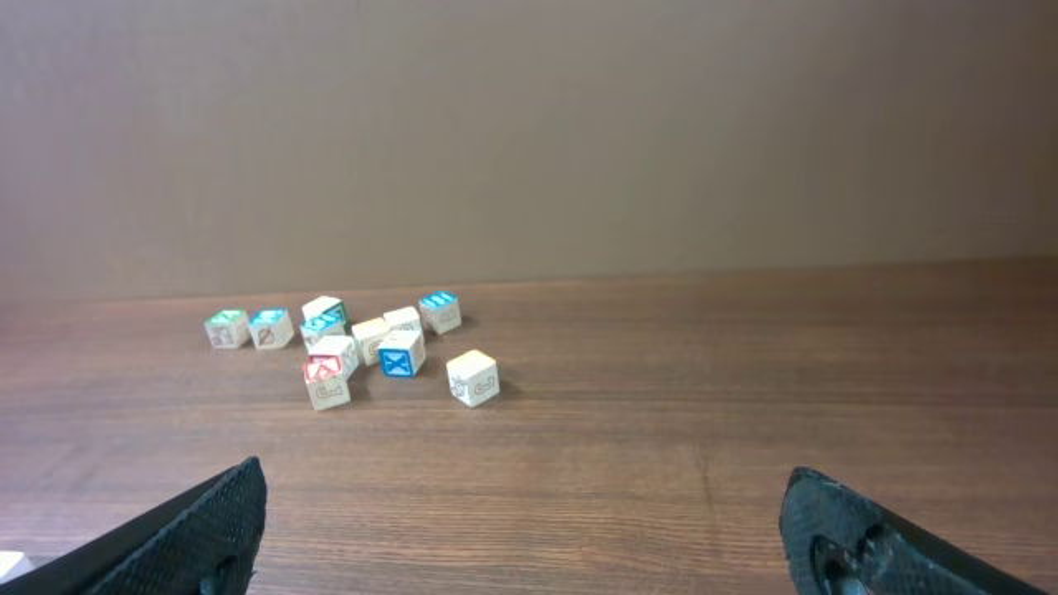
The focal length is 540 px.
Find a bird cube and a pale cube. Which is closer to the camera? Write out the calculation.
Bird cube: at (228, 323), depth ≈ 54.8 cm
Pale cube: at (324, 374), depth ≈ 43.4 cm
Depths: 43.4 < 54.8
Answer: pale cube
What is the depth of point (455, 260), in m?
0.644
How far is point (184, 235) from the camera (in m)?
0.664
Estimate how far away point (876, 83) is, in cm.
52.0
